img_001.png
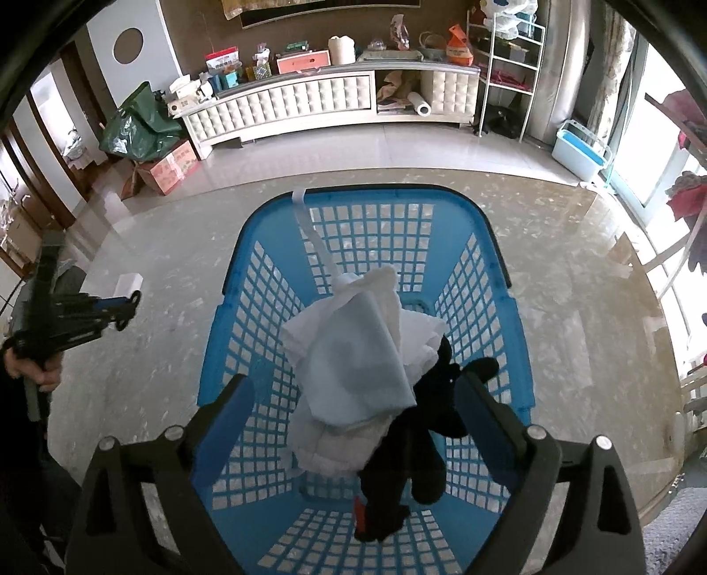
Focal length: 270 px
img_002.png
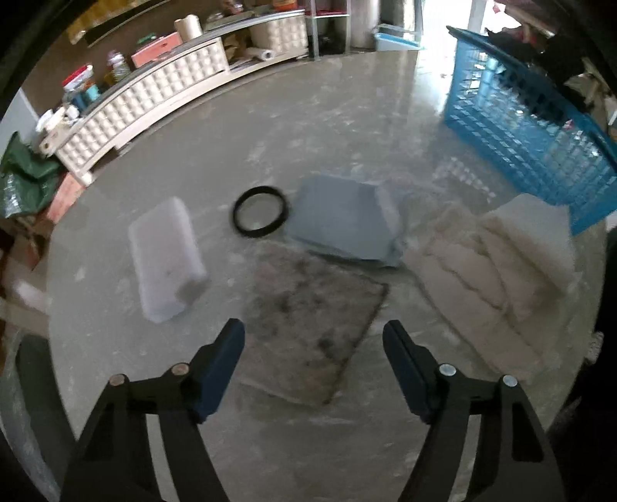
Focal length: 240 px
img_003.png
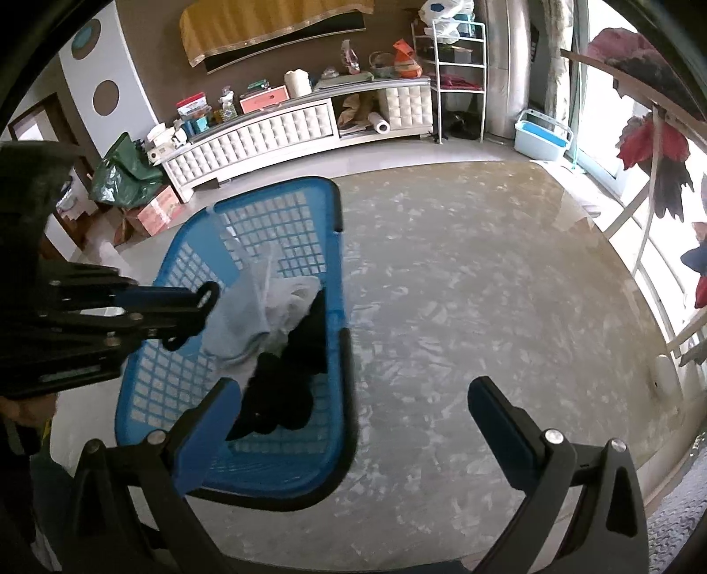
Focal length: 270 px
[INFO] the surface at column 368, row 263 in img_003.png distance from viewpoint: 0.34 m
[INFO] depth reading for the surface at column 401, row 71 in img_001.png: 1.14 m
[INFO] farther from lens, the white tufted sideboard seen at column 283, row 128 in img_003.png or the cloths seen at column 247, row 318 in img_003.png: the white tufted sideboard
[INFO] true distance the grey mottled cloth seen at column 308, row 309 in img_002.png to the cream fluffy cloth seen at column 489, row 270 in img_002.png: 0.12 m
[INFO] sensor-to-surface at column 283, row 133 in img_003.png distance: 1.27 m
